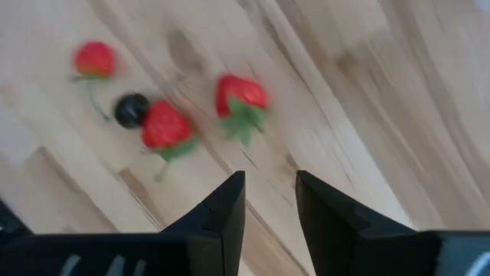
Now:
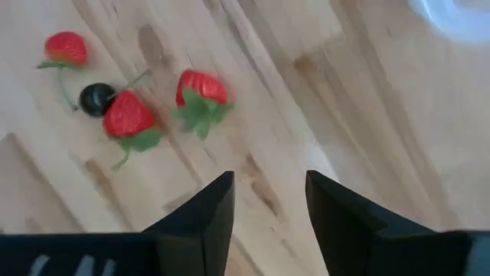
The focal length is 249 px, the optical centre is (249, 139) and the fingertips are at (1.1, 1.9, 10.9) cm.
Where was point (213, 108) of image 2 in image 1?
[259, 114]
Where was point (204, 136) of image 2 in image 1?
[248, 143]
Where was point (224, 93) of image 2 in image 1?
[264, 96]
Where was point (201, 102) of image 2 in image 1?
[247, 109]
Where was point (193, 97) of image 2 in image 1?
[239, 105]
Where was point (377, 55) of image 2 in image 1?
[426, 46]
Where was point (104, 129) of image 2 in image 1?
[142, 141]
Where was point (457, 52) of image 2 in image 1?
out of view
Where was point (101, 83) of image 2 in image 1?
[134, 93]
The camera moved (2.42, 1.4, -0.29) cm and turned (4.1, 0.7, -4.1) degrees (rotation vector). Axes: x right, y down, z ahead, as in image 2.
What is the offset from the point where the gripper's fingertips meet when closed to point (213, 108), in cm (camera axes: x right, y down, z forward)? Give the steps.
Match in image 1: (259, 114)
Lens distortion: small
Without the rotation = (259, 114) rotated by (-4.1, -0.7, 4.1) degrees = (257, 133)
Shift in x = 257 - 213 = 44 px
Pixels from centre = 257 - 249 = 8 px
Depth = (focal length · move right - pixels from centre · move ahead) / shift = (249 · 2.42 - 8 · (-0.29)) / 44 = (602.58 - (-2.32)) / 44 = 604.9 / 44 = 13.7 cm
Right of the camera = (x - centre x) · depth / focal length = (213 - 249) · 13.7 / 249 = -2.0 cm
Down from the camera = (y - centre y) · depth / focal length = (108 - 139) · 13.7 / 249 = -1.7 cm
From the fingertips = (right, down, depth) - fingertips = (-2.0, -1.7, 13.7) - (1.1, 1.9, 10.9) = (-3.1, -3.6, 2.8) cm
Would the fingertips close on that exact spot? no
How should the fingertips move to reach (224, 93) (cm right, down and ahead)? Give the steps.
Match in image 1: (264, 96)
Lens distortion: small
Without the rotation = (264, 96) rotated by (-4.1, -0.7, 4.1) degrees = (263, 115)
Shift in x = 263 - 224 = 39 px
Pixels from centre = 263 - 249 = 14 px
Depth = (focal length · move right - pixels from centre · move ahead) / shift = (249 · 2.42 - 14 · (-0.29)) / 39 = (602.58 - (-4.06)) / 39 = 606.64 / 39 = 15.6 cm
Right of the camera = (x - centre x) · depth / focal length = (224 - 249) · 15.6 / 249 = -1.6 cm
Down from the camera = (y - centre y) · depth / focal length = (93 - 139) · 15.6 / 249 = -2.9 cm
From the fingertips = (right, down, depth) - fingertips = (-1.6, -2.9, 15.6) - (1.1, 1.9, 10.9) = (-2.7, -4.8, 4.7) cm
Would the fingertips close on that exact spot? no
